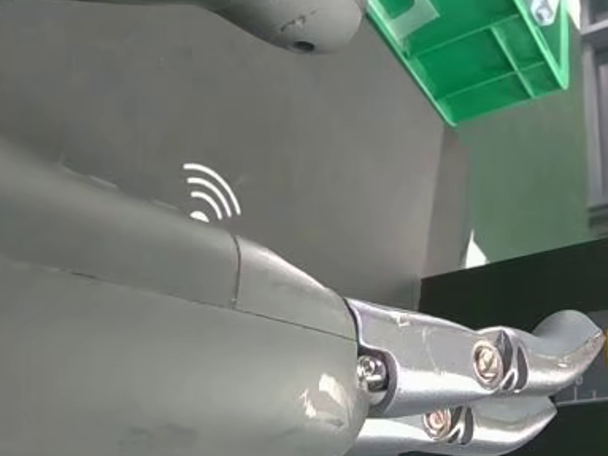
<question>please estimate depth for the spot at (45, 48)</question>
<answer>9.3 inches</answer>
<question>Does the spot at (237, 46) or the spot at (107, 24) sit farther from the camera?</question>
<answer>the spot at (237, 46)</answer>
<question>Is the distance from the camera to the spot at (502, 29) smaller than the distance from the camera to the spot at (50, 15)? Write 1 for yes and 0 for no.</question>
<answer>0</answer>
